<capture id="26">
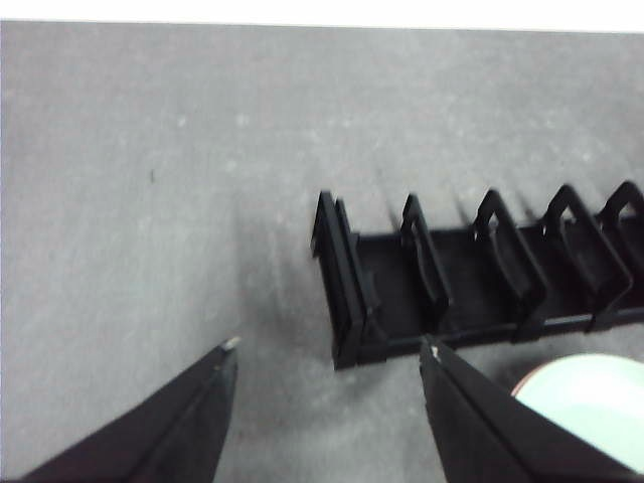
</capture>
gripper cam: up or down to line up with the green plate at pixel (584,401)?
down
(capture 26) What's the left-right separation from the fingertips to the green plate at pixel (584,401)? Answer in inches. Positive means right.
+7.8
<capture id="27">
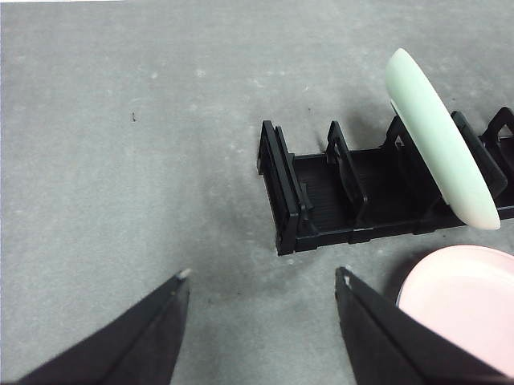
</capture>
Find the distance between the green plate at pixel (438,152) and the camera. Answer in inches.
11.7
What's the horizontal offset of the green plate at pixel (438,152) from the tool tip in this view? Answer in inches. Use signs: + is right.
+5.5
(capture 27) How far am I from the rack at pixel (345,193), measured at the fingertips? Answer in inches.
11.7
